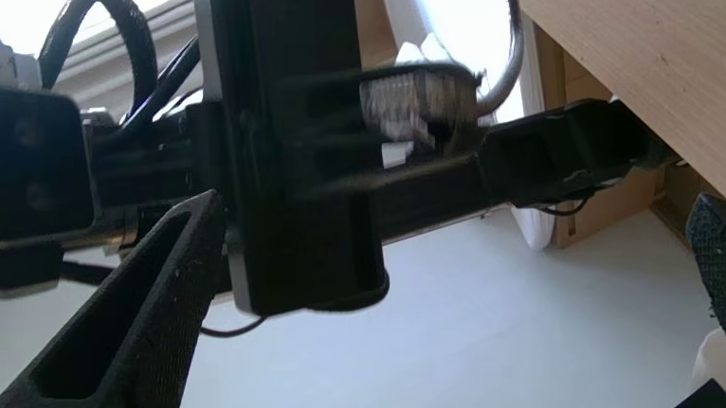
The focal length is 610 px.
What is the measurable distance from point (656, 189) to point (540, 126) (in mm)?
1501

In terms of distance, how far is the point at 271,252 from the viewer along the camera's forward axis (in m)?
0.19

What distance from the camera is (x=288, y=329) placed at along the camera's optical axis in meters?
2.02

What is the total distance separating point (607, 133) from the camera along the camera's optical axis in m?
0.54

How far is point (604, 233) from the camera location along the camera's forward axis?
189.1cm

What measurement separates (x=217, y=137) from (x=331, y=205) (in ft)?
0.13

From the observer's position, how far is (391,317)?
1929mm

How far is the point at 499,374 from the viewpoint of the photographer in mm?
1692

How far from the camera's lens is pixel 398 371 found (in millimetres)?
1799

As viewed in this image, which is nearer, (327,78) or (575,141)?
(327,78)

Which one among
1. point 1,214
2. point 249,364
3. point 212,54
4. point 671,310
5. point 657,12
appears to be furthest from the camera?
point 249,364

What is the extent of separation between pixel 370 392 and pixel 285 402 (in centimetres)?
26.4

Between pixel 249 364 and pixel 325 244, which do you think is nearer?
pixel 325 244

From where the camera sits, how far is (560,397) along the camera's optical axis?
159.8cm

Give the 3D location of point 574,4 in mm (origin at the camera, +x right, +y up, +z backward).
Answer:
(149, 140, -429)

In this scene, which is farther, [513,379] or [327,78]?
[513,379]

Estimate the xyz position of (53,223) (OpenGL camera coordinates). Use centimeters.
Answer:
(-8.6, -0.6, -17.7)

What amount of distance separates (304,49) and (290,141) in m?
0.03

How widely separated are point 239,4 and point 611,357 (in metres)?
1.68

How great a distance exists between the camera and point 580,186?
562 millimetres

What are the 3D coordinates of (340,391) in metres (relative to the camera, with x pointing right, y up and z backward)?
(-0.066, -0.561, -1.813)

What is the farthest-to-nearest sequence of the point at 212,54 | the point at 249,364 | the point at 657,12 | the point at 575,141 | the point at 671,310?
the point at 249,364 > the point at 671,310 > the point at 575,141 > the point at 657,12 > the point at 212,54

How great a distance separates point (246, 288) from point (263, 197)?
0.03 meters
